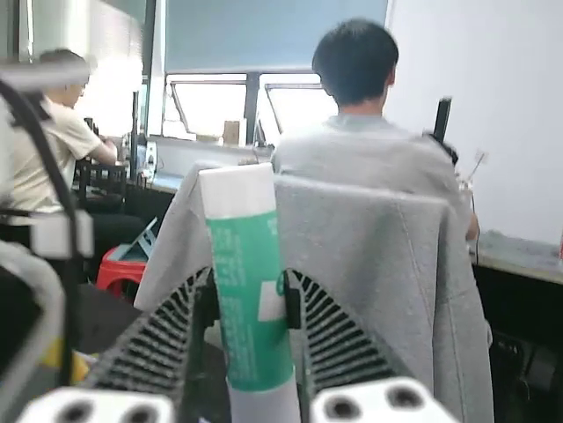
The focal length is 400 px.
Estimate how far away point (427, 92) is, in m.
1.900
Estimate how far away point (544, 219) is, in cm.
160.6
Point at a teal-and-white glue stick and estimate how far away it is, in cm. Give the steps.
Location: (237, 194)
Opposite edges: (219, 299), (283, 292)
Size in pixels = sqrt((283 - 219)^2 + (299 - 292)^2) = 64 px
Physical size ≈ 1.9 cm
Distance from the camera = focal length * physical size / size in pixels = 400 * 1.9 / 64 = 11.9 cm
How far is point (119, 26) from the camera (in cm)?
288.3
